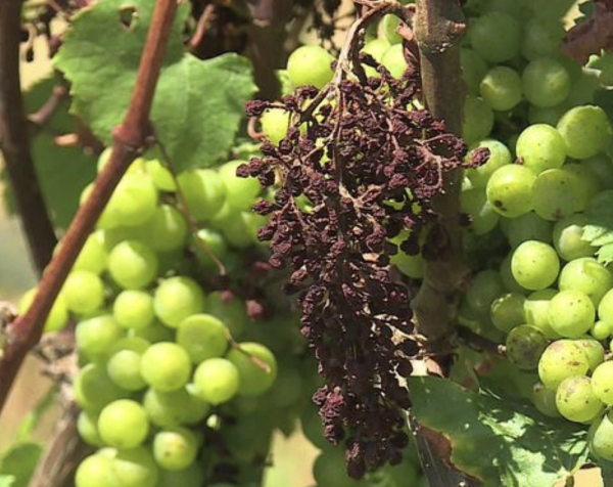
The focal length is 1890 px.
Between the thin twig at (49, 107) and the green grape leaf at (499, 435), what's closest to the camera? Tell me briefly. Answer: The nearer one is the green grape leaf.
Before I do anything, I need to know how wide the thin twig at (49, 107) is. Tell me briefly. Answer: Approximately 0.5 cm.
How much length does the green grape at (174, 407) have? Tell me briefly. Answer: Roughly 1.9 cm.
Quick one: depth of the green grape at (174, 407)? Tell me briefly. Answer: I'd say 54.8 cm.
